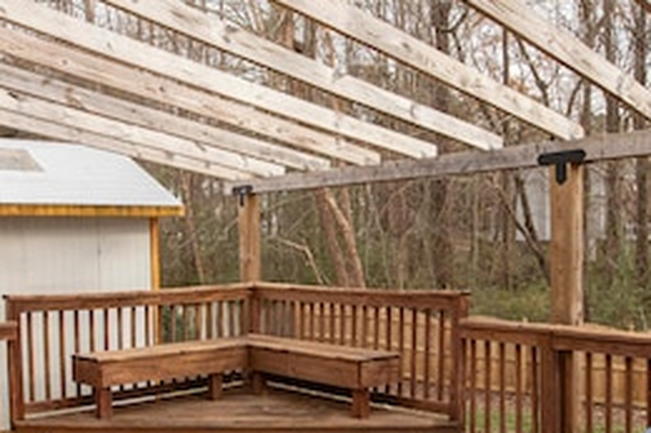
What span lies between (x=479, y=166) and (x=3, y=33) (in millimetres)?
3396

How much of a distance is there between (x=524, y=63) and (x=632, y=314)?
153 inches

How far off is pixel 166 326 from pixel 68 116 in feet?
15.9

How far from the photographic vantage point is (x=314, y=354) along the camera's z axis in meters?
5.66

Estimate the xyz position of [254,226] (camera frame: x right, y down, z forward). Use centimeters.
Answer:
(-73, 12, 789)

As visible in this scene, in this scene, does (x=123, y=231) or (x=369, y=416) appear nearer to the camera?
(x=369, y=416)

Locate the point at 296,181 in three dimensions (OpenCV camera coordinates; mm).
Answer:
(-276, -313, 7367)

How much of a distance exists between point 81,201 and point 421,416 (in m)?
3.91

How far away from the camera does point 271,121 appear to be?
6168 mm

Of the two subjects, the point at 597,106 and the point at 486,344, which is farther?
the point at 597,106

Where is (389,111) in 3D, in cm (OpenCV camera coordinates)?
(45, -73, 560)

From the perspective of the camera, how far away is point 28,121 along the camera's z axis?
669cm

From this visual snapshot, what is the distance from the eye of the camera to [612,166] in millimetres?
11265

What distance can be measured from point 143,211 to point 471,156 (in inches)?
137

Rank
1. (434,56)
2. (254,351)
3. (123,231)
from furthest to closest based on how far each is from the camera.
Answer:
(123,231) > (254,351) > (434,56)

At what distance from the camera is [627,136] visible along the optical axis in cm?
510

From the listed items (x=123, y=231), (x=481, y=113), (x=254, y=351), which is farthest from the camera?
(x=481, y=113)

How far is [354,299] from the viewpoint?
6.17 meters

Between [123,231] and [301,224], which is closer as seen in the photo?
[123,231]

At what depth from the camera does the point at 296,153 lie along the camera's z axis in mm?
7201

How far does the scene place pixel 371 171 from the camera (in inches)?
269

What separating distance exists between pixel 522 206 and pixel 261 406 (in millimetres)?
6990

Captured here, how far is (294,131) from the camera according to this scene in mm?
6321
